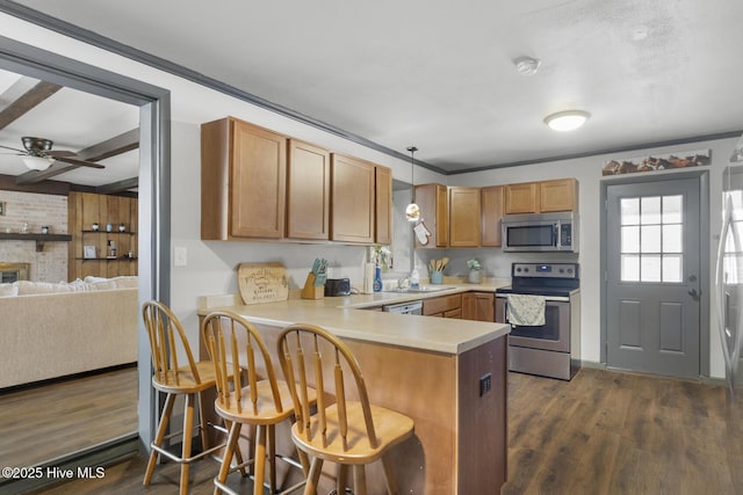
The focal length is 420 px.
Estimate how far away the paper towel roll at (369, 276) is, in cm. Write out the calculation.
Edges: (370, 262), (368, 293)
Actual size ~ 29.5 cm
Size in the image = sqrt((370 - 368)**2 + (293 - 262)**2) = 31 px
Depth = focal length * actual size / size in the image = 420 * 29.5 / 31 = 399.7 cm
